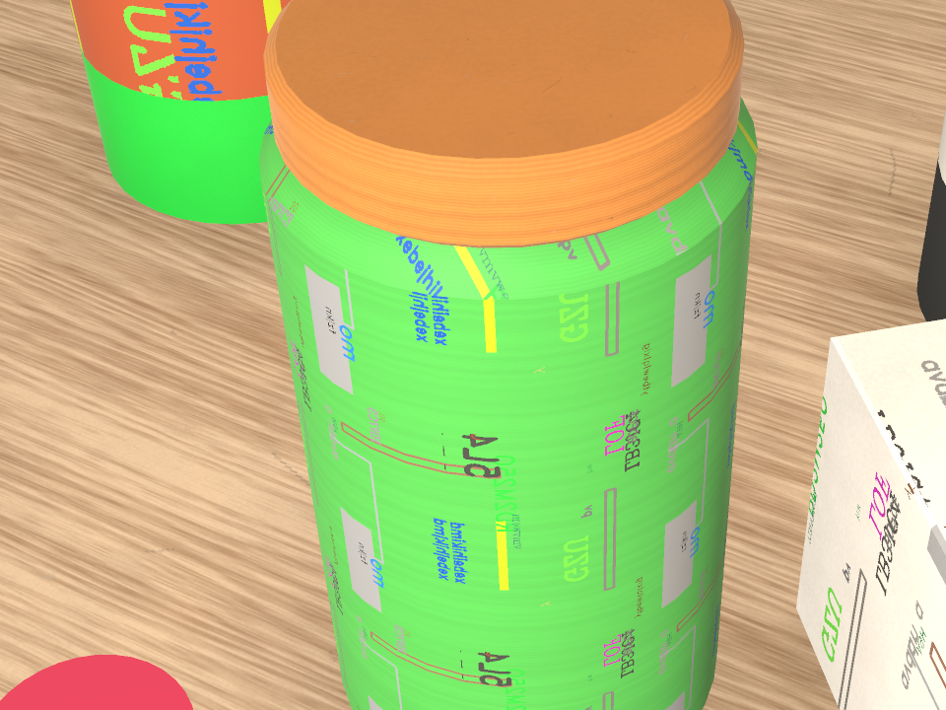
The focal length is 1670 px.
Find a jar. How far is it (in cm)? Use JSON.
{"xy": [514, 337], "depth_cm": 23.4}
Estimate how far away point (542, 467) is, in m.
0.25
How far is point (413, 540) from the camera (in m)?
0.27
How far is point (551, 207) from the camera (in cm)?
22.3
